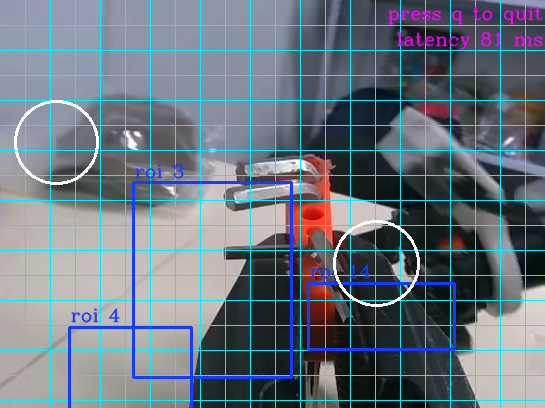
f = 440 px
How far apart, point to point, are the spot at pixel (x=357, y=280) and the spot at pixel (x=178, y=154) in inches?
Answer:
19.4 inches
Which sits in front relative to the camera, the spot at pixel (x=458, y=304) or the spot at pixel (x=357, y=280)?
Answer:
the spot at pixel (x=357, y=280)
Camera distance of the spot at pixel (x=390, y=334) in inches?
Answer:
2.5 inches
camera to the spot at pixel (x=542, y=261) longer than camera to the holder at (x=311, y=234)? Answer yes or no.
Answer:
yes
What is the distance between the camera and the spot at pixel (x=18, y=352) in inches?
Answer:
10.9 inches
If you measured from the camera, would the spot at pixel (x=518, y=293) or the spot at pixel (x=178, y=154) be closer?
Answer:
the spot at pixel (x=518, y=293)
